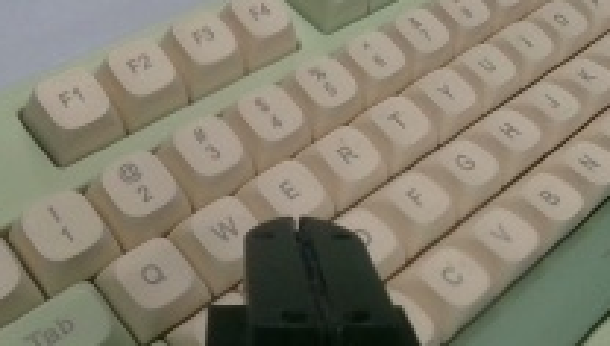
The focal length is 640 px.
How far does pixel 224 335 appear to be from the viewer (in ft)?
0.271

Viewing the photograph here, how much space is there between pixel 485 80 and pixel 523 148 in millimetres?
24

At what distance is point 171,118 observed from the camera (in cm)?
15.5

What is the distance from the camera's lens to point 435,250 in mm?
148

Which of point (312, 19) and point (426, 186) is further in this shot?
point (312, 19)

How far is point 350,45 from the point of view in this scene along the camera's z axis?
0.573 ft

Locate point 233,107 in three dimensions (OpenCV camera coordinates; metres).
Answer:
(-0.018, -0.016, 0.155)

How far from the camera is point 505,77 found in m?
0.186

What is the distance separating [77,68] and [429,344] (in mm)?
99

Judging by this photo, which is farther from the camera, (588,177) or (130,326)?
(588,177)

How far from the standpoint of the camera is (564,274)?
5.86 inches

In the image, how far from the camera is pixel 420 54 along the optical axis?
182 millimetres

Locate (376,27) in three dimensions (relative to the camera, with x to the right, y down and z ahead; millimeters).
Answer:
(20, -42, 194)

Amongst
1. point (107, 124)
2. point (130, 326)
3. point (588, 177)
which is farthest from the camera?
point (588, 177)

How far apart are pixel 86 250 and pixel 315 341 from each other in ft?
0.217

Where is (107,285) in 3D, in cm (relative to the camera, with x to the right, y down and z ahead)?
(-4.0, 2.3, 12.3)

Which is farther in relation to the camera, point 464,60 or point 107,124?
point 464,60

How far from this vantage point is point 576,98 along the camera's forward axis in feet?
0.621

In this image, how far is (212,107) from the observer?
0.160 metres

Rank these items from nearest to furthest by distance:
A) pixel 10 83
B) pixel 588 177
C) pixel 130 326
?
pixel 130 326, pixel 588 177, pixel 10 83

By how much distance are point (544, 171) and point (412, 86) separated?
4.0 centimetres

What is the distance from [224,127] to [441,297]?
6.1 cm

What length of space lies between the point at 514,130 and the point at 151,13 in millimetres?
127
